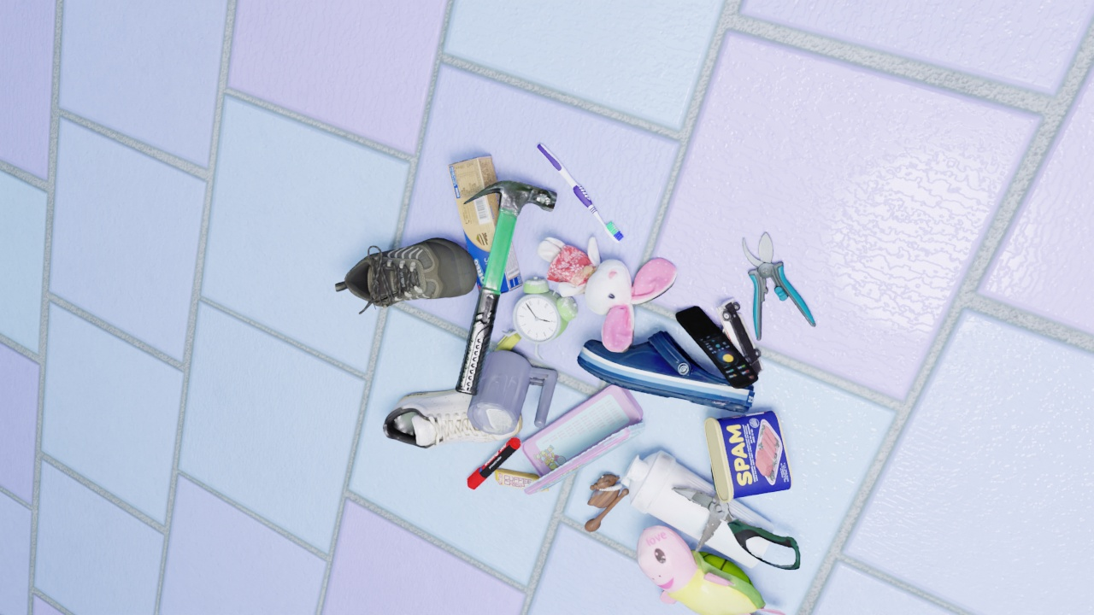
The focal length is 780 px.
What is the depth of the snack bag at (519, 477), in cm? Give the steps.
Opposite edges: (493, 473), (537, 480)
True size across the line of sight ≈ 7.2 cm
Size in the image = √((537 − 493)² + (480 − 473)²) = 45 px
Depth = focal length × true size / size in the image = 780 × 7.2 / 45 = 124.8 cm
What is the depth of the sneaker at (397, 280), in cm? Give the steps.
Opposite edges: (334, 285), (474, 261)
True size across the line of sight ≈ 21.6 cm
Size in the image = √((474 − 334)² + (285 − 261)²) = 142 px
Depth = focal length × true size / size in the image = 780 × 21.6 / 142 = 118.6 cm
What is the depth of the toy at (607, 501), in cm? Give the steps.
Opposite edges: (621, 482), (584, 526)
True size across the line of sight ≈ 9.1 cm
Size in the image = √((621 − 584)² + (526 − 482)²) = 57 px
Depth = focal length × true size / size in the image = 780 × 9.1 / 57 = 124.5 cm
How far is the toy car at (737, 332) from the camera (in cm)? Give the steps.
Opposite edges: (725, 300), (758, 376)
True size across the line of sight ≈ 11.6 cm
Size in the image = √((758 − 725)² + (376 − 300)²) = 83 px
Depth = focal length × true size / size in the image = 780 × 11.6 / 83 = 109.0 cm
